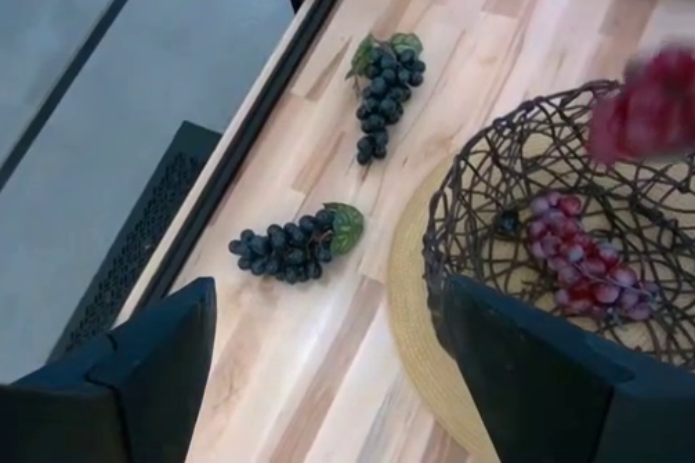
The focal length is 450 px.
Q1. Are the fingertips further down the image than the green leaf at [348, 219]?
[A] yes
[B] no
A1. [A] yes

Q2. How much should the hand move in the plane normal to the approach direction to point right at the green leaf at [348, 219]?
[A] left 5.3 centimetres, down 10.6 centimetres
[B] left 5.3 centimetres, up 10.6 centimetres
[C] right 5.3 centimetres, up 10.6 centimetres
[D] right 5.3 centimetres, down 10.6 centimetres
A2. [D] right 5.3 centimetres, down 10.6 centimetres

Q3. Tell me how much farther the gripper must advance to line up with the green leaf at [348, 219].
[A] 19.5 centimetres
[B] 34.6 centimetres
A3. [B] 34.6 centimetres

